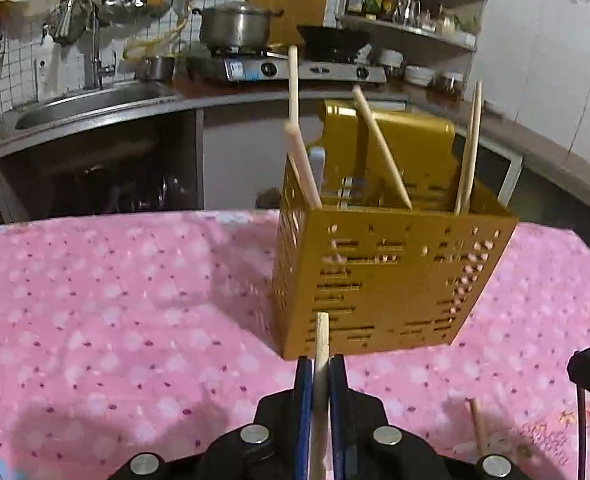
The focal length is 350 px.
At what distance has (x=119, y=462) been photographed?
0.164m

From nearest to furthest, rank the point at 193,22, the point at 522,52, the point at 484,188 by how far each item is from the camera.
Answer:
1. the point at 484,188
2. the point at 193,22
3. the point at 522,52

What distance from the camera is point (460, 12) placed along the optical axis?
4.801 ft

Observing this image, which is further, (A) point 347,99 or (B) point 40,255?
(A) point 347,99

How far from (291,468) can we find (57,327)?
0.263 meters

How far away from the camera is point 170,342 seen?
245 mm

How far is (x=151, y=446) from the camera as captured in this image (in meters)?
0.178

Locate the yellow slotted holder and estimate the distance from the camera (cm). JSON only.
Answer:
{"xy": [390, 282], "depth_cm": 21.8}

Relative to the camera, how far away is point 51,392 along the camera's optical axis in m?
0.191

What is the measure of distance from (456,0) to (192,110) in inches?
61.22

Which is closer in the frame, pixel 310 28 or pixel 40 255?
pixel 40 255

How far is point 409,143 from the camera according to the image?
0.245 meters

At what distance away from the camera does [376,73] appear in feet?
4.204

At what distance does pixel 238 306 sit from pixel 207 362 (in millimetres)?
60

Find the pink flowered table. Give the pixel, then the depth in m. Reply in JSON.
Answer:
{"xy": [91, 316], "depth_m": 0.253}

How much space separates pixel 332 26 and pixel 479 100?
1691mm

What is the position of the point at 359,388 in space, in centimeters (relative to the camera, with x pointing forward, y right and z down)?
(23.3, 4.6, 10.6)

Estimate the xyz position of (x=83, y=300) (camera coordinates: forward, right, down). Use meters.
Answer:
(0.265, -0.186, 0.047)

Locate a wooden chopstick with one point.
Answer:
(316, 458)

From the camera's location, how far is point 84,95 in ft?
3.186
